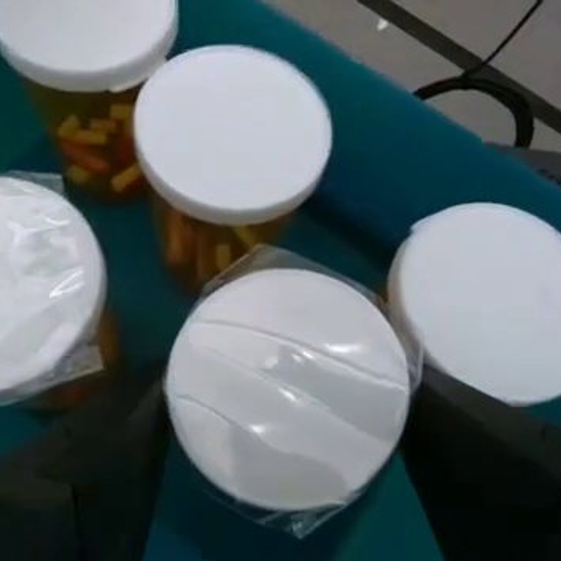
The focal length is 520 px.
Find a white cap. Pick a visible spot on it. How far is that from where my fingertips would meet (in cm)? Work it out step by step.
Where the fingertips would meet: pixel (280, 375), depth ≈ 10.9 cm
White cap: pixel (232, 113), depth ≈ 11.6 cm
Forward = object depth − fingertip depth = 11.6 − 10.9 = 0.7 cm
Right of the fingertips ≈ -1.0 cm
Down from the fingertips ≈ -5.8 cm
Straight-line distance = √(forward² + right² + down²) = √(0.7² + (-1.0)² + (-5.8)²) = 5.9 cm
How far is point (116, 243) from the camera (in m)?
0.17
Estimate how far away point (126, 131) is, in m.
0.14
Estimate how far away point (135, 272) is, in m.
0.17
